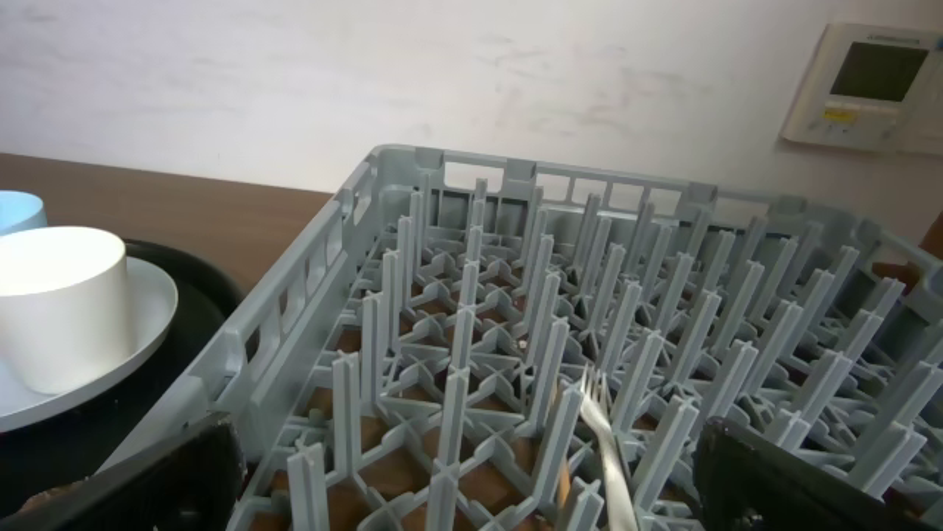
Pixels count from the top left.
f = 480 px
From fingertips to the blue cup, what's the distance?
~14.4 in
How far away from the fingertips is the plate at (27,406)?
~12.7 in
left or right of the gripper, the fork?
right
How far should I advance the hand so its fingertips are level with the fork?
~6.6 in
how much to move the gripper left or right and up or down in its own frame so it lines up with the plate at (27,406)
left: 10.3 in / down: 4.8 in
